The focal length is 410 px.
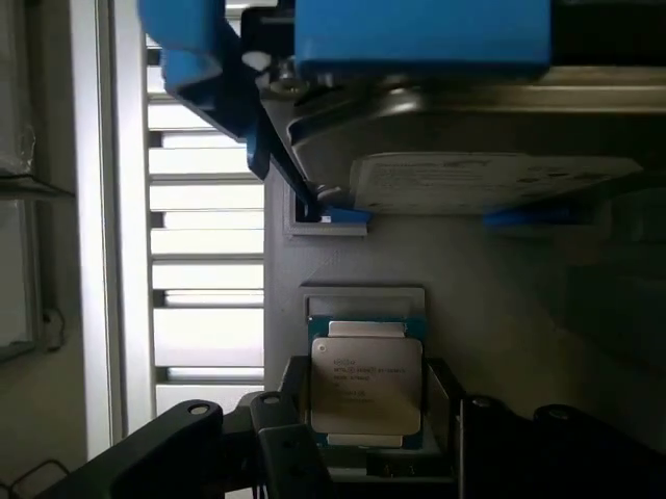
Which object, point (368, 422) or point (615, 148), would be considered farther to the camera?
point (368, 422)

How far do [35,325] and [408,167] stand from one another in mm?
1161

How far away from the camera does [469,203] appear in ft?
0.478

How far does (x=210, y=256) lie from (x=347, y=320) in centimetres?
8.6

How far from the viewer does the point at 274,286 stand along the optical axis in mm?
197

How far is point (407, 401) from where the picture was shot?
144 mm

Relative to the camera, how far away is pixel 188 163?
0.203 m

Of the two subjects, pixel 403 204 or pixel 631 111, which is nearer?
pixel 631 111

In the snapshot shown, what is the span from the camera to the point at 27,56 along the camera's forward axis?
1.002m

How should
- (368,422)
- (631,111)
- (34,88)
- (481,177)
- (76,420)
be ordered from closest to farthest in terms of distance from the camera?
(631,111)
(481,177)
(368,422)
(34,88)
(76,420)

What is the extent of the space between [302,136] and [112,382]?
0.652 ft

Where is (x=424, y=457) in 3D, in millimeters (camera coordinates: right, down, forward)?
(44, 97, 194)

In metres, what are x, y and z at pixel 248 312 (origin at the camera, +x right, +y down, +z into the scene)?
(-0.042, 0.029, 0.206)

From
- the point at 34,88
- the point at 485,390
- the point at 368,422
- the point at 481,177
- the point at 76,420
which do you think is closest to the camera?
the point at 481,177

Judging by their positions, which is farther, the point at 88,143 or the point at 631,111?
the point at 88,143

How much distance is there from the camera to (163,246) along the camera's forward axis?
0.676ft

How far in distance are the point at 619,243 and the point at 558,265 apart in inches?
1.18

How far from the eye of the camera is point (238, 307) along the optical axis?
206 millimetres

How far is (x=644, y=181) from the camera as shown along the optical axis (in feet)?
0.322

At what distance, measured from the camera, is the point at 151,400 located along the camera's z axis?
0.685 feet

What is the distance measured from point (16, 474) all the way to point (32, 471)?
4.7 cm

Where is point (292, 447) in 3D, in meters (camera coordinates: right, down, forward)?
(-0.008, 0.038, 0.080)

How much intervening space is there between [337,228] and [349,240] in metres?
0.040
